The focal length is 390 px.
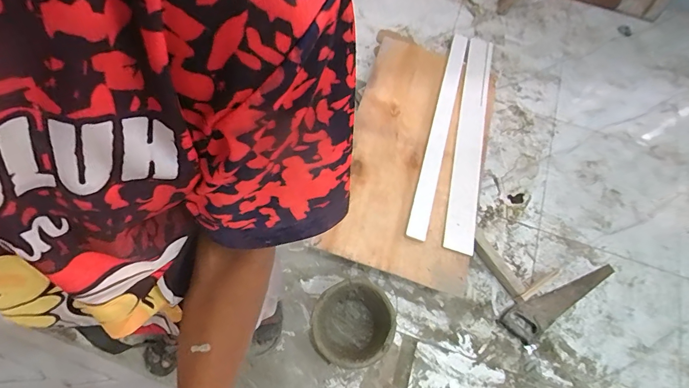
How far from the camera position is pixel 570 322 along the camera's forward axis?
124.5 cm

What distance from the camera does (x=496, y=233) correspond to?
1.333m

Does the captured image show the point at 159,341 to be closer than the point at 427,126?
Yes

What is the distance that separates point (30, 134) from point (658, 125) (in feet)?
6.766

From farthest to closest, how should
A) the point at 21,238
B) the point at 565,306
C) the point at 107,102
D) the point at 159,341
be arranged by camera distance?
the point at 565,306 > the point at 159,341 > the point at 21,238 > the point at 107,102

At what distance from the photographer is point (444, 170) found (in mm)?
1342

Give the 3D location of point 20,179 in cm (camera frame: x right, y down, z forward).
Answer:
(-15.1, -0.7, 18.0)

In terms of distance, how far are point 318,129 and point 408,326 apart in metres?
1.105

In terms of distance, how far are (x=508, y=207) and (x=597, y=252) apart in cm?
33.5

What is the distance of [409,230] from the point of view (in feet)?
4.046

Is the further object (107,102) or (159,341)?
(159,341)

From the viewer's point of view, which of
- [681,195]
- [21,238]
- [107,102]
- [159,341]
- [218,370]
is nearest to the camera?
[107,102]

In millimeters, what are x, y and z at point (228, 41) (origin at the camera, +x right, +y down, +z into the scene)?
(-47, -62, 157)

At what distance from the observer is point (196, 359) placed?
14.26 inches

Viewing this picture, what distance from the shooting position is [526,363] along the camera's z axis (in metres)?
1.192

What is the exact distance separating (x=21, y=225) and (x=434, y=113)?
1369mm

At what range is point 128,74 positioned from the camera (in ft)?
0.533

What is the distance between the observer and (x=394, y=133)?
137.5 cm

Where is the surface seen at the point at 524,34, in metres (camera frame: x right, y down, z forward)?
(0.767, -0.679, 1.647)

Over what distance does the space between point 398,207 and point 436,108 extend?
43.9cm

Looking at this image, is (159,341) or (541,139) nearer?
(159,341)

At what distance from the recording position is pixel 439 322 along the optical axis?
48.56 inches

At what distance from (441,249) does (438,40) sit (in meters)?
0.919
